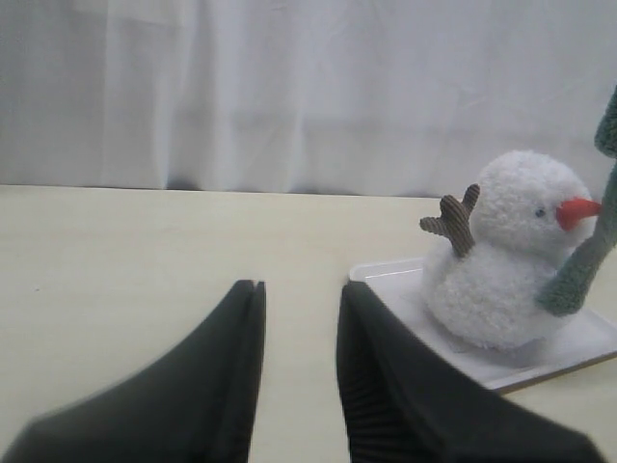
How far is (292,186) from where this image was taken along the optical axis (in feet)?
2.46

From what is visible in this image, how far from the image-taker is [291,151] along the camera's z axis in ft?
2.36

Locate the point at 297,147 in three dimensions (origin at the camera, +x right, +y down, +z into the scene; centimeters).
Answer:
(-1.4, -9.6, 72.0)

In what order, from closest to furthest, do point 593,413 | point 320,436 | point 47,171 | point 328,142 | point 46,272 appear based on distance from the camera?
1. point 320,436
2. point 593,413
3. point 46,272
4. point 47,171
5. point 328,142

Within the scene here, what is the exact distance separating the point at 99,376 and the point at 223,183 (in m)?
0.38

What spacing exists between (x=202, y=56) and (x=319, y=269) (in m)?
0.31

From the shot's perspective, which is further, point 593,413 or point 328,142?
point 328,142

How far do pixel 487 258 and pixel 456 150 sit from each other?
0.43 metres

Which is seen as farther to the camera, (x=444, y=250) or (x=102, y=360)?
(x=444, y=250)

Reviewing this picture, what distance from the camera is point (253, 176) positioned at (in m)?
0.72

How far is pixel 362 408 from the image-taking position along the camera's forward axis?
0.09 m

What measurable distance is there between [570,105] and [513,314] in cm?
54.9

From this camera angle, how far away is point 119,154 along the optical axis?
63.7 cm

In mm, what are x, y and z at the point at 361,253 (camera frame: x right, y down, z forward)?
(69, 55, 602)

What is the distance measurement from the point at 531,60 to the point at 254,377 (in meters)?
0.78

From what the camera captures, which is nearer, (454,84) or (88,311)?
(88,311)

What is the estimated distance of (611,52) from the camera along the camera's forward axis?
0.78m

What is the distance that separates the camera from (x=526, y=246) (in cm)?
39.6

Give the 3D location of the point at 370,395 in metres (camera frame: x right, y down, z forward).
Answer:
(0.011, 0.031, 0.080)

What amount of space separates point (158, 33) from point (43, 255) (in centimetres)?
28.8

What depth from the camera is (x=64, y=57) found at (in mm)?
564

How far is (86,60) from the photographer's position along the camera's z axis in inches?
22.45

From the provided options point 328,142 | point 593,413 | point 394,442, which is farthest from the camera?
point 328,142
